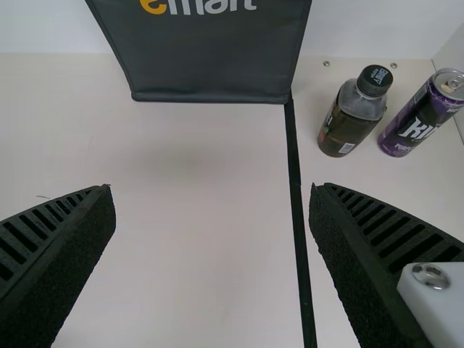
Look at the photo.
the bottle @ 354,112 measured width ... 6.6 centimetres
